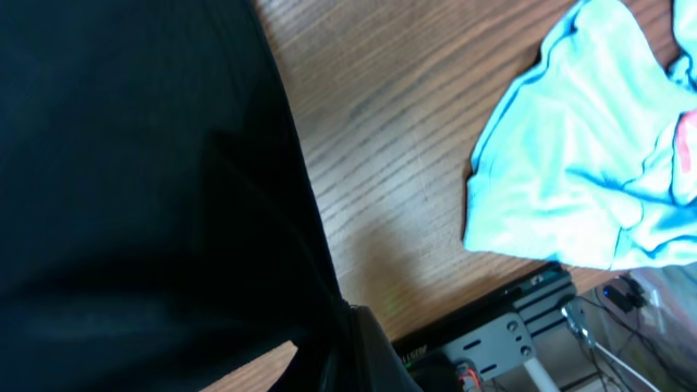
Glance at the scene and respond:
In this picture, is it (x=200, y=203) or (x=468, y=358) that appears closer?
(x=200, y=203)

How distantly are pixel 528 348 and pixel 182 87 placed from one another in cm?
32.8

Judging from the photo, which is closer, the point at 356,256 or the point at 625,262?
the point at 356,256

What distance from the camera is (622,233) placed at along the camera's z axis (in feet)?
0.918

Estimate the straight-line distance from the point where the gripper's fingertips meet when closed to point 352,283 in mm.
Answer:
189

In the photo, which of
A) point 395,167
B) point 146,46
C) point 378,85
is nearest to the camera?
point 146,46

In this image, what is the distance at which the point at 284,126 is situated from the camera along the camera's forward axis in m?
0.207

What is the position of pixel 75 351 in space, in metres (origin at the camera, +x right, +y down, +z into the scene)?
(-0.184, 0.107, 0.238)

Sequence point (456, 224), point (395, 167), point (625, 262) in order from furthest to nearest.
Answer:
point (625, 262), point (456, 224), point (395, 167)

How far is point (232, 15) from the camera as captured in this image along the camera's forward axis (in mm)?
179

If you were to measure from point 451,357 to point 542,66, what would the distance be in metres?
0.232

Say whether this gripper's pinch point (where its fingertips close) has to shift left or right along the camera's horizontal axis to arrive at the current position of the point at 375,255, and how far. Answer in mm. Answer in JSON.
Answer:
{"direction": "right", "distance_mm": 23}

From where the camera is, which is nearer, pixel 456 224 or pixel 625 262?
pixel 456 224

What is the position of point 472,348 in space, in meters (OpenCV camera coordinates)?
(0.105, 0.128, 0.291)

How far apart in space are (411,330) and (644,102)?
236 mm

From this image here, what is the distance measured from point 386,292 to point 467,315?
0.076m

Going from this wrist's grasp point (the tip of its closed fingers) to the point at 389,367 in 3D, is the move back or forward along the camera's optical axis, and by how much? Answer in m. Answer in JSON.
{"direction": "back", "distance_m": 0.034}

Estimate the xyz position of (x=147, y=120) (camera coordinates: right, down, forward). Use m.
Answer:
(-0.111, -0.042, 0.197)

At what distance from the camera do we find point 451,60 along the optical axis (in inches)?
8.18

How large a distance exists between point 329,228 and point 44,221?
0.177 metres

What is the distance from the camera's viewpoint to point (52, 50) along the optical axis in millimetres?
175

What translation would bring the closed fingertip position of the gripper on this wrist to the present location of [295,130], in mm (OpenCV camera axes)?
(-29, -73, 116)

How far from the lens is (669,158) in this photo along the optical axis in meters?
0.252

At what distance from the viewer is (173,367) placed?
249 millimetres

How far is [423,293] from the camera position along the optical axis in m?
0.295

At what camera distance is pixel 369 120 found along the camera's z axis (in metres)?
0.219

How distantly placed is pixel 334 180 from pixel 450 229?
0.098 metres
